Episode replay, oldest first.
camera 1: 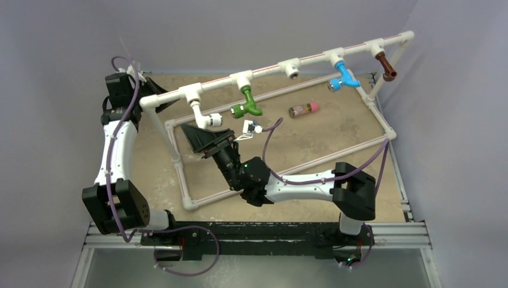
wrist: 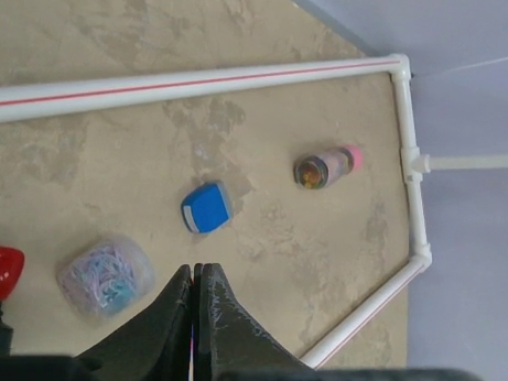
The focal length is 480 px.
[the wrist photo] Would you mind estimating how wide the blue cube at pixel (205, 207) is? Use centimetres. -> Close to 5.4 cm.
